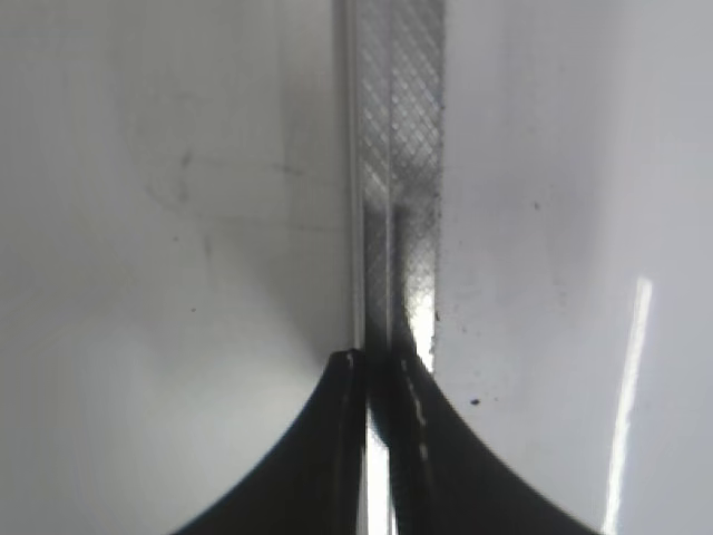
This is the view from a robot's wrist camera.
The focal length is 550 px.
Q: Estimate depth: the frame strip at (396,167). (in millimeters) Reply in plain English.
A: The frame strip at (396,167) is at a depth of 111 mm.
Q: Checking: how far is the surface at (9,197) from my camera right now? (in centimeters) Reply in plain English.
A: From where the picture was taken, the surface at (9,197) is about 10.6 cm away.
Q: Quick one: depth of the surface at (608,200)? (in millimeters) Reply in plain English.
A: The estimated depth of the surface at (608,200) from the camera is 119 mm.
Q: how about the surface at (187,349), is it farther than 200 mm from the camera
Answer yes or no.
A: no
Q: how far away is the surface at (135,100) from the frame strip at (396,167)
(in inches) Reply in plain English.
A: The Euclidean distance from the frame strip at (396,167) to the surface at (135,100) measures 2.0 in.
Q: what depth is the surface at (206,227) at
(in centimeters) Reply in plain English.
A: Relative to the camera, the surface at (206,227) sits at a depth of 11.2 cm.
